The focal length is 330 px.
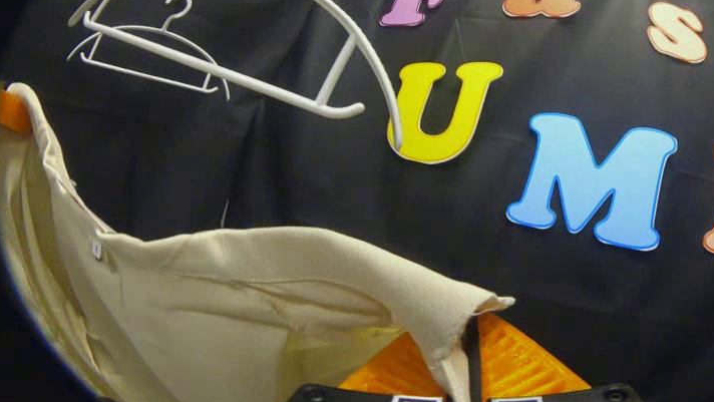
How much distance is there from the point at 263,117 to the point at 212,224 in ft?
1.488

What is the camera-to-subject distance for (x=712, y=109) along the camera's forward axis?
1.038ft

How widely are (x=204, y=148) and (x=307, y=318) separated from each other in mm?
1027

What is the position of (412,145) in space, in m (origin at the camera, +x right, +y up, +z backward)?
(0.122, 0.140, -0.701)

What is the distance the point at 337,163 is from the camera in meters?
0.829

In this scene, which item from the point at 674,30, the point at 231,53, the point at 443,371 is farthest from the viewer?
the point at 231,53

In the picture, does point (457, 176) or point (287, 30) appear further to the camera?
point (287, 30)

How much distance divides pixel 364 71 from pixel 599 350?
0.953 metres

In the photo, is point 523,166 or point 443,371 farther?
point 523,166

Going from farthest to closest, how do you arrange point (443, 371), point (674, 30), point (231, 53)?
point (231, 53) > point (674, 30) > point (443, 371)

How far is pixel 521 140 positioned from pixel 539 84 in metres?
0.151

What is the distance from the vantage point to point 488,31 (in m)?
0.626

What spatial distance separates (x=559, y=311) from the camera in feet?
1.618

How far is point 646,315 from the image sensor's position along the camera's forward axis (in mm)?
390

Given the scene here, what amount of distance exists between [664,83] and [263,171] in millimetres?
1120

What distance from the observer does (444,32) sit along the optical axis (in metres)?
0.695

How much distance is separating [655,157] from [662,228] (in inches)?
6.28

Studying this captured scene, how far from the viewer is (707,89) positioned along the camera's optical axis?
1.048 ft

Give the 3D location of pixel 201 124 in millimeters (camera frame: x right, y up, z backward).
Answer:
(-560, 264, -988)

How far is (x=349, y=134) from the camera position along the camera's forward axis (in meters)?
0.819

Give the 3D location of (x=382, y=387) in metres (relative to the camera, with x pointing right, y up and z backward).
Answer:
(0.002, -0.067, -0.087)

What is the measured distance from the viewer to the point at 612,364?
1.363 feet

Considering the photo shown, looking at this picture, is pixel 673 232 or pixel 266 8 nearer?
pixel 673 232
